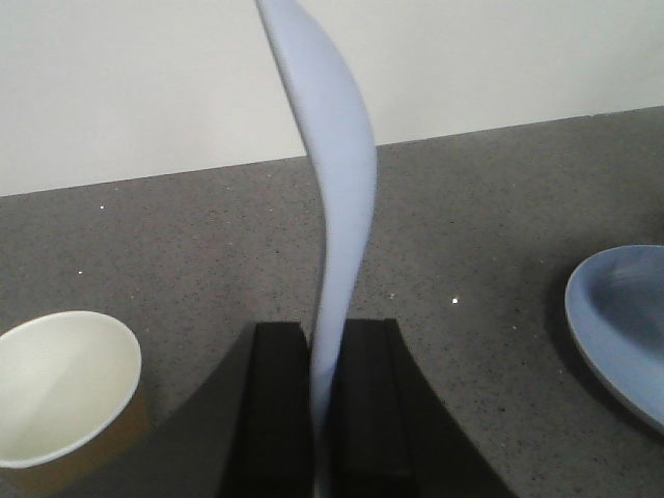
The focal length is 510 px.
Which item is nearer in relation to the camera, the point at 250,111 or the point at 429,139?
the point at 250,111

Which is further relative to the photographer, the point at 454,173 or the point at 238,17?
the point at 454,173

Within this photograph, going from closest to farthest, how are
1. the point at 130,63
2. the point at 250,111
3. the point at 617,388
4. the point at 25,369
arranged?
the point at 25,369, the point at 617,388, the point at 130,63, the point at 250,111

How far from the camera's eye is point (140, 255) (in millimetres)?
523

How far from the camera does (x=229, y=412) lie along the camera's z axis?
78 millimetres

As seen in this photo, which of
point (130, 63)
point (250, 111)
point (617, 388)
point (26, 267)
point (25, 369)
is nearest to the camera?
point (25, 369)

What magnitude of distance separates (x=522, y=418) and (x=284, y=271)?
0.798 feet

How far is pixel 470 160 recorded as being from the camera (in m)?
0.677

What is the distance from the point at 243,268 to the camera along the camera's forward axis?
51.0cm

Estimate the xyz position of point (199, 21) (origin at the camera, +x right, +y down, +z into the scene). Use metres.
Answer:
(-0.128, -0.218, 0.544)

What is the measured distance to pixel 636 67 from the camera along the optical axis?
2.456ft

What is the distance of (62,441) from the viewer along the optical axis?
30.5 centimetres

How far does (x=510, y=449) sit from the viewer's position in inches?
14.47

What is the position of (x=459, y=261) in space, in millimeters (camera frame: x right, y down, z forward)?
(140, 34, 522)

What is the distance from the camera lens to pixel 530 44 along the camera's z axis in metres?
0.676

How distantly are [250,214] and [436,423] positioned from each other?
513 mm

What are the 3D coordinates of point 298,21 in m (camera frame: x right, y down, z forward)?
(-0.004, -0.035, 0.088)

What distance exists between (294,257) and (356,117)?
1.431 ft

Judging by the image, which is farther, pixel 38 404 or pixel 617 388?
pixel 617 388

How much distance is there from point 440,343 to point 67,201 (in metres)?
0.440

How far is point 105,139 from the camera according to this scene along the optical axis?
0.592 meters

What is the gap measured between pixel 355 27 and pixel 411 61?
0.090 meters

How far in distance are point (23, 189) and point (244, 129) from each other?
0.264m
